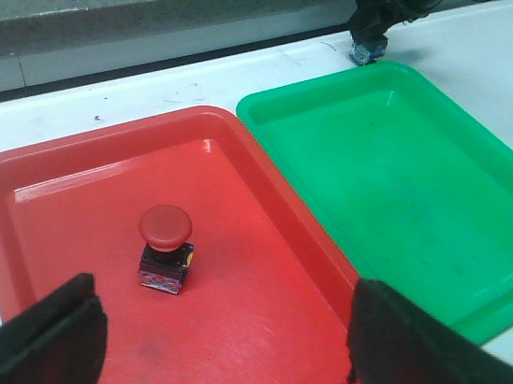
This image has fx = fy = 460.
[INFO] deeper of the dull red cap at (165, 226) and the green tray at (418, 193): green tray
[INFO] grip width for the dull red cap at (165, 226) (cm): 3.6
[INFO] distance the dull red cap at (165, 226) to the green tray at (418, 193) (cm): 29.2
